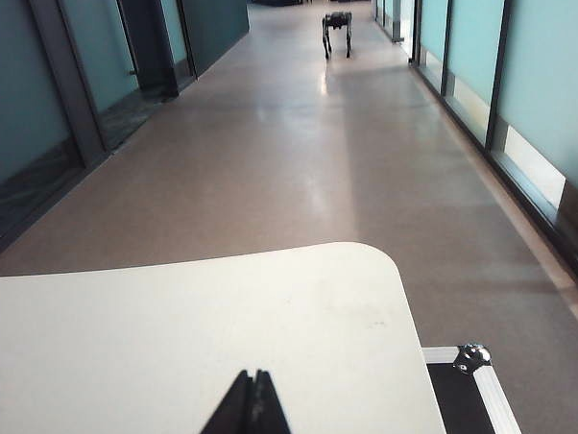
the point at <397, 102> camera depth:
364 cm
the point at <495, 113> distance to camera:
243 cm
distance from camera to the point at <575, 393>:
115 cm
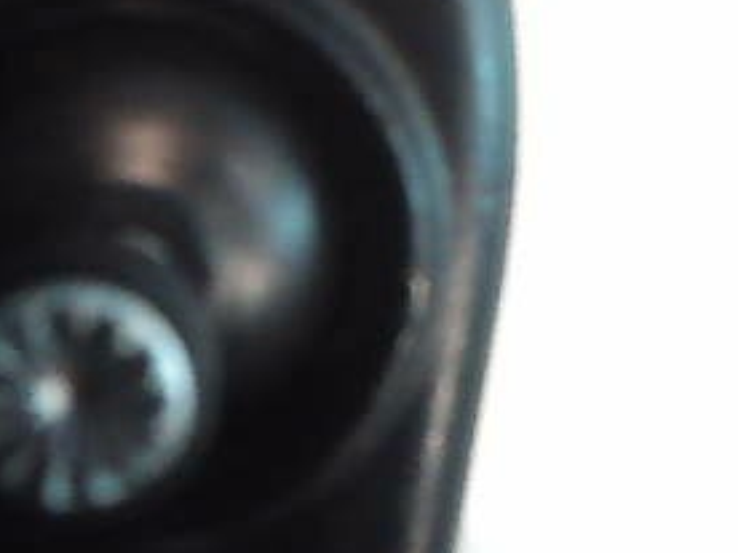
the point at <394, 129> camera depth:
6 cm
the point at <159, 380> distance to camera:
6 cm
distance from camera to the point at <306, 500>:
7 cm
